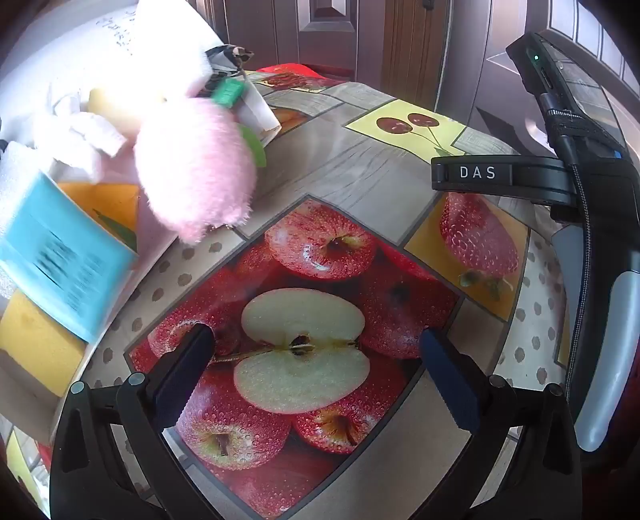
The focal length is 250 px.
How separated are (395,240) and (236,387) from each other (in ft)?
0.39

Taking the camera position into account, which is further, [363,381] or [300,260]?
[300,260]

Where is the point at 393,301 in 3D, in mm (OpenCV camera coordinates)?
(39, 20, 122)

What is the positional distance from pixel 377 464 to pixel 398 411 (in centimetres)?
2.7

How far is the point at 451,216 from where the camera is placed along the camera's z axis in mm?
154

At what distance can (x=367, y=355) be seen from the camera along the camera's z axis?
107 millimetres

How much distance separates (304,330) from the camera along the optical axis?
0.374ft

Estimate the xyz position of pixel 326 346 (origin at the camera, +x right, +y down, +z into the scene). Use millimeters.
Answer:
(4, 39, 110)

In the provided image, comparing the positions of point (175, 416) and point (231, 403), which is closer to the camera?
point (175, 416)

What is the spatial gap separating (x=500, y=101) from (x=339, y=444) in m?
0.58

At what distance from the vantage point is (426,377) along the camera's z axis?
0.326ft

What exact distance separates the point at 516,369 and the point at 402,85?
460 millimetres

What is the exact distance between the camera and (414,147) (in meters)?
0.20

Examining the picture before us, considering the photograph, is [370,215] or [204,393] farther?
[370,215]

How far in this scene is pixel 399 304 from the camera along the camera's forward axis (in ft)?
0.40

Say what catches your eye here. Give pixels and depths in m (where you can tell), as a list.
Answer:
- glossy table covering (360, 168): 0.182 m
- light blue printed card (64, 256)
- yellow block (36, 340)
- fluffy plush toy (196, 168)

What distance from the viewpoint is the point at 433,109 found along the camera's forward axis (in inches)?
13.51

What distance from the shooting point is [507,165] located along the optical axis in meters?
0.08
